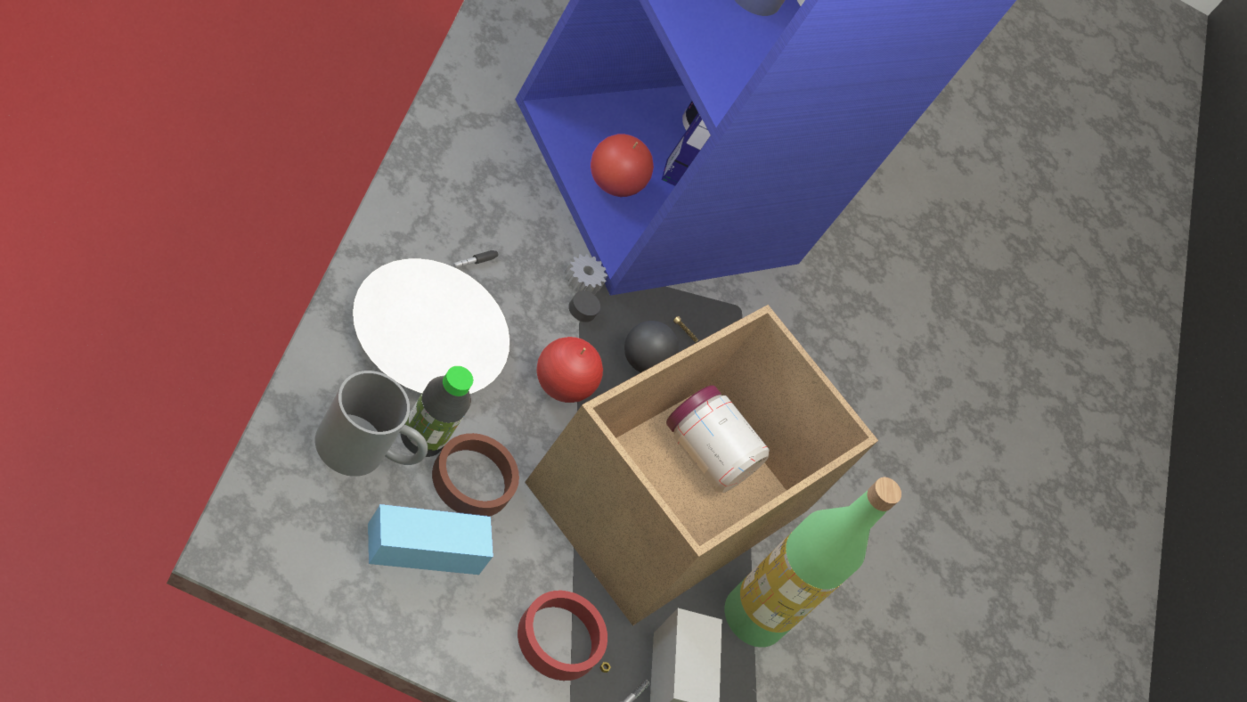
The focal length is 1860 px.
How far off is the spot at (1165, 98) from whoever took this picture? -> From where the picture was taken, the spot at (1165, 98) is about 2.97m away.
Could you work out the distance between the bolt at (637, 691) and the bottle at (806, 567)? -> Measured point to point, the bolt at (637, 691) and the bottle at (806, 567) are 0.22m apart.
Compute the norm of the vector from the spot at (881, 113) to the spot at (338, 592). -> The 3D distance between the spot at (881, 113) and the spot at (338, 592) comes to 0.82m.
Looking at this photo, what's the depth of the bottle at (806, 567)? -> The distance between the lens and the bottle at (806, 567) is 1.95m.
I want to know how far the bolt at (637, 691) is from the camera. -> The distance from the camera to the bolt at (637, 691) is 1.97m.
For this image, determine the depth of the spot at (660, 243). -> Along the camera's viewing axis, the spot at (660, 243) is 2.20m out.
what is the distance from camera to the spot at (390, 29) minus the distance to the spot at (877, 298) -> Relative to the camera, the spot at (390, 29) is deeper than the spot at (877, 298) by 1.13m.
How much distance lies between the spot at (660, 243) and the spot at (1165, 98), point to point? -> The spot at (660, 243) and the spot at (1165, 98) are 1.16m apart.
